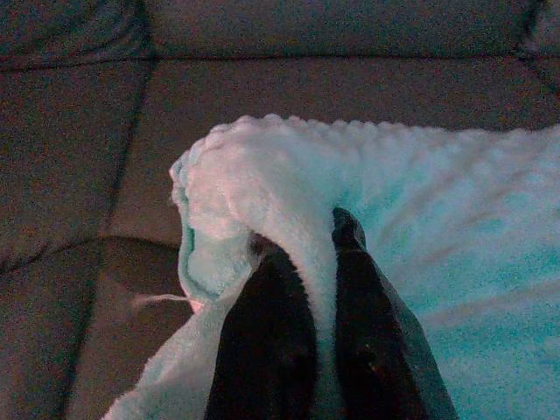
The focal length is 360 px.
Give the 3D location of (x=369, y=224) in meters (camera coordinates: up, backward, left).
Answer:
(-0.005, -0.111, -0.027)

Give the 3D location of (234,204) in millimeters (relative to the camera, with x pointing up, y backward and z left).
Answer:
(1, -83, 11)

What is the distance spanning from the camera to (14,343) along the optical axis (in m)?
0.273

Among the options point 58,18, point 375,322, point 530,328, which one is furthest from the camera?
point 58,18

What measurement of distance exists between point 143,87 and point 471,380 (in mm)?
476

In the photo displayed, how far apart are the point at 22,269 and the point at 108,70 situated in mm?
277

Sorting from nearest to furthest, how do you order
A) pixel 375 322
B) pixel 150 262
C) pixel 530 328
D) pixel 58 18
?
pixel 375 322
pixel 530 328
pixel 150 262
pixel 58 18

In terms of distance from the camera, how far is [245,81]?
18.02 inches

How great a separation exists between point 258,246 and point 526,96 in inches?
20.32

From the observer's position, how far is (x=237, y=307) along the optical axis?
0.067m

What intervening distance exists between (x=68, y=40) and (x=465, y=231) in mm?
520

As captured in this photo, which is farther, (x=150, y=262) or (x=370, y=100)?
(x=370, y=100)

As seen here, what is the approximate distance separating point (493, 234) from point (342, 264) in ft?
0.217

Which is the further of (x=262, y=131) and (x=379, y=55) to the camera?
(x=379, y=55)

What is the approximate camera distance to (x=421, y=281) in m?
0.100

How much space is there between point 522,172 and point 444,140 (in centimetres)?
2.8

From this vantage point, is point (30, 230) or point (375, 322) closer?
point (375, 322)

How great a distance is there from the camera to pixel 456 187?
0.119 m

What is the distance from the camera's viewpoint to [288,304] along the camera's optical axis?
0.063 m

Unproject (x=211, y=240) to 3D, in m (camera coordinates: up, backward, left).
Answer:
(-0.010, -0.114, 0.023)

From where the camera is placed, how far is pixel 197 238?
0.123 m

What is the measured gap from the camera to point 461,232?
110 millimetres

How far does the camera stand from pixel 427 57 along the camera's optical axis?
0.500 metres
